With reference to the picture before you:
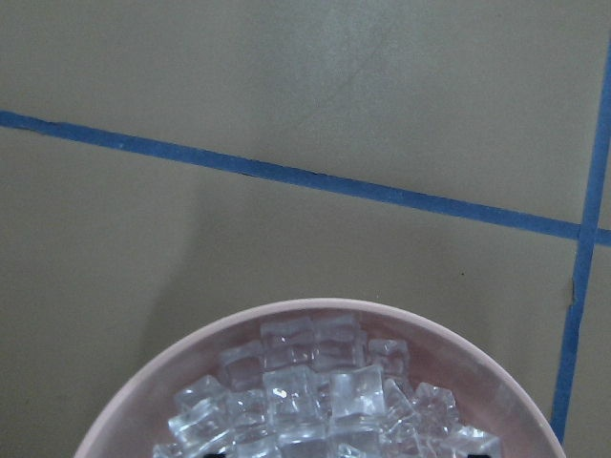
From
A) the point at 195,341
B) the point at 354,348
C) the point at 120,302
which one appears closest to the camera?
the point at 195,341

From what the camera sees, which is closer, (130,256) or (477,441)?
(477,441)

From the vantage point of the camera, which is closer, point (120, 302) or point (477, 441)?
point (477, 441)

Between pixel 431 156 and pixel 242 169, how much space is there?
0.380ft

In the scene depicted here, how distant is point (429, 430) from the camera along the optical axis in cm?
21.4

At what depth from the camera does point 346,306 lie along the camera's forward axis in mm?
168

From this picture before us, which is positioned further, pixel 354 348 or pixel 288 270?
pixel 288 270

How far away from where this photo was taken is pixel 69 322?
260 mm

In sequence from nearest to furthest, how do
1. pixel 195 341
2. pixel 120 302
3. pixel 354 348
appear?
pixel 195 341 → pixel 354 348 → pixel 120 302

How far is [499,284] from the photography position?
0.268 m

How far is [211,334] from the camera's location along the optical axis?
0.545 feet

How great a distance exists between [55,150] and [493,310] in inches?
11.08

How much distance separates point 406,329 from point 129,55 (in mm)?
229

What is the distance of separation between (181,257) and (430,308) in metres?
0.152

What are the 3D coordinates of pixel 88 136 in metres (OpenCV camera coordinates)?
(-0.132, -0.055, 0.267)

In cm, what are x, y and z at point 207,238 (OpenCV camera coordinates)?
(-6.0, 0.6, 26.5)

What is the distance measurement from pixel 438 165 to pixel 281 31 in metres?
0.128

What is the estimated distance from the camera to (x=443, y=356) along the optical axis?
0.192m

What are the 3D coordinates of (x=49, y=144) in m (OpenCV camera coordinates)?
(-0.156, -0.050, 0.266)

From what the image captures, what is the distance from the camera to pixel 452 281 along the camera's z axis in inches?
10.52

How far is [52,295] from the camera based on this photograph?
26.1 cm

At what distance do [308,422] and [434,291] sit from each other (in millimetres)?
113

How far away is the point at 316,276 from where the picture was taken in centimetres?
26.5
